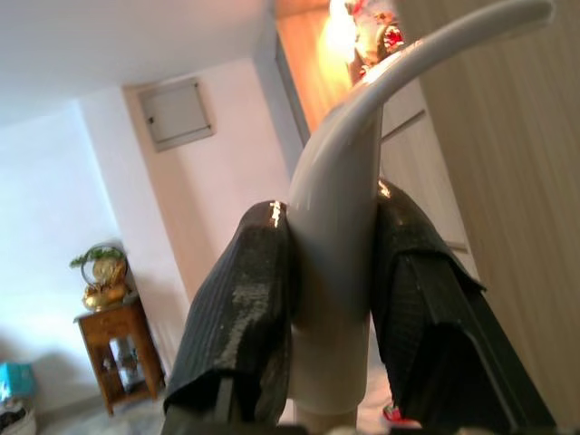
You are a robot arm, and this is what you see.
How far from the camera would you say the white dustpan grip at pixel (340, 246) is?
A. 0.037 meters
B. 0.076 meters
B
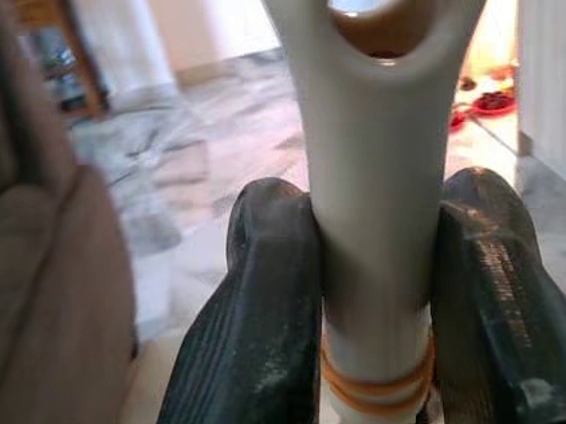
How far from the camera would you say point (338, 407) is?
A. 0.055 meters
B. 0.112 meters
B
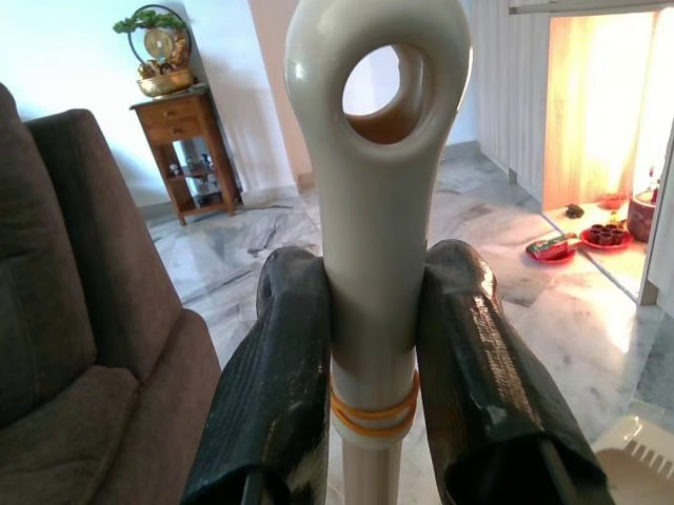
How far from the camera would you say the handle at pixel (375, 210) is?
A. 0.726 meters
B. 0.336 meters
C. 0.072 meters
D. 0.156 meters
C
